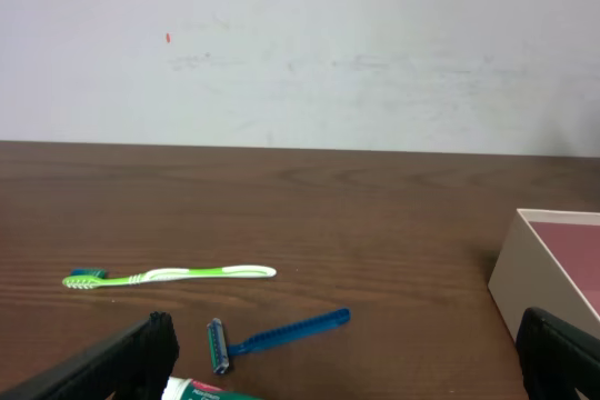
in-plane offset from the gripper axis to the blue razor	0.041 m left, 0.152 m down.
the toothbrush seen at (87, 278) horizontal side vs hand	Left.
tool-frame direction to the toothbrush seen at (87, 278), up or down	Down.
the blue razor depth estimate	0.290 m.
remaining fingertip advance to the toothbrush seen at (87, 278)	0.193 m.
